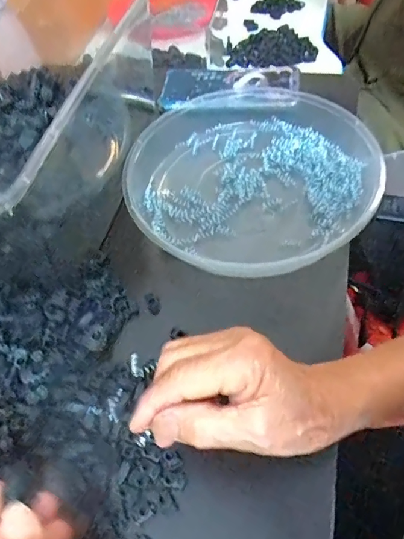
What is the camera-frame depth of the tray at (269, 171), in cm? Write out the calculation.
Edge pixels: (121, 182), (386, 182)
True span parallel to the image plane ~ 26.0 cm
Span in pixels = 386 - 121 = 265 px
Focal length ~ 430 px
Depth = focal length * true span / span in pixels = 430 * 26.0 / 265 = 42.2 cm
